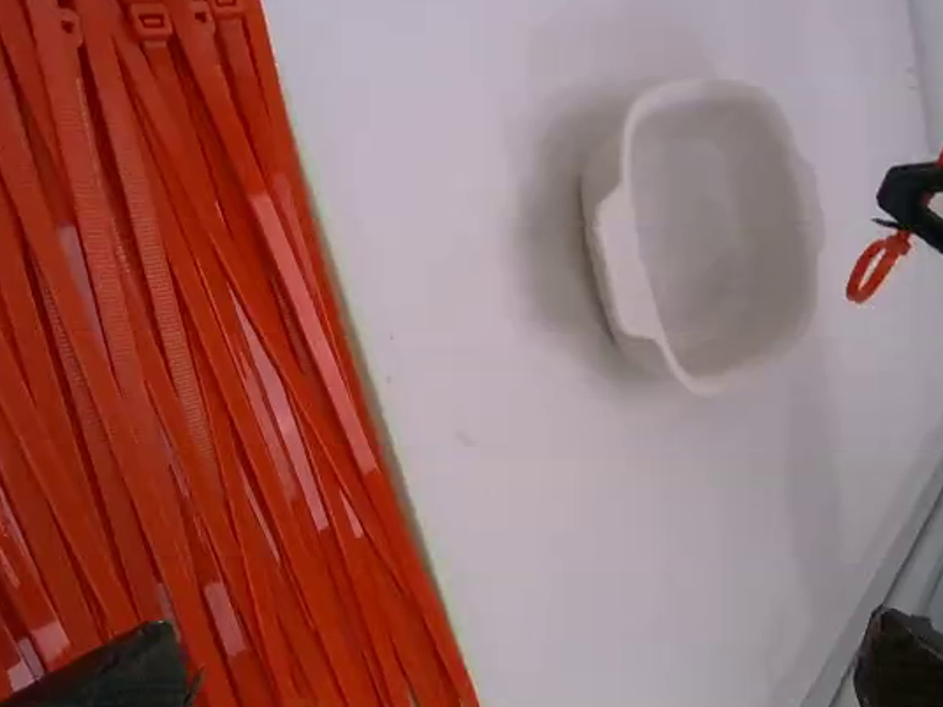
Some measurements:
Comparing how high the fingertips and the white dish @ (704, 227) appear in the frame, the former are lower.
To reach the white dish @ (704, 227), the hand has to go right.
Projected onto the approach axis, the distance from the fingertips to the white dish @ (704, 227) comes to 336 mm.
